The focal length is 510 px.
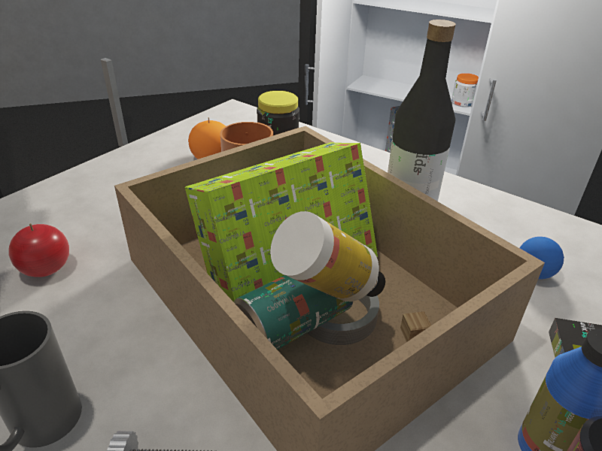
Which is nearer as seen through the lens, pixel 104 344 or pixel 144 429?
pixel 144 429

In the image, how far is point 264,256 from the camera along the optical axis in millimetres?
556

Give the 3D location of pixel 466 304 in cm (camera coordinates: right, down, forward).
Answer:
(15.4, 7.3, 47.0)

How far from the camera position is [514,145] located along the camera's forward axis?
1.568m

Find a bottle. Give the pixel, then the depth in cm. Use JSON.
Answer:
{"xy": [426, 118], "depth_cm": 61.9}

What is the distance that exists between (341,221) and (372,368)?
0.785 ft

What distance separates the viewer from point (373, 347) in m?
0.575

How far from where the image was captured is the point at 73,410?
48.4 centimetres

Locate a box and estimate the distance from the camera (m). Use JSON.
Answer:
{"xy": [266, 200], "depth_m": 0.548}

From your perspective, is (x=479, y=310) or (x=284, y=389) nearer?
(x=284, y=389)

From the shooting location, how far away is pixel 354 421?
41.3 centimetres

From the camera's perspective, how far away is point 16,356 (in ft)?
1.571

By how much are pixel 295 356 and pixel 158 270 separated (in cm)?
18.9

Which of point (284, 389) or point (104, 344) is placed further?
point (104, 344)

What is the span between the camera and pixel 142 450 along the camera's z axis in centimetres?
44.1

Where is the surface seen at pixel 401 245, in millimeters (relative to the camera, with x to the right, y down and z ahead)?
(134, 27, 673)

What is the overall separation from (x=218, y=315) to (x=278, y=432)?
0.118 m

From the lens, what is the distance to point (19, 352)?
0.478 metres

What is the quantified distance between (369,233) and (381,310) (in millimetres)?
98

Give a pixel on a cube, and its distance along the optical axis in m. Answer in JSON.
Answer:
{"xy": [414, 324], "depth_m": 0.570}

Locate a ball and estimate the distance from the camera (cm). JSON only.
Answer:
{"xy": [545, 254], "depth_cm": 64.5}
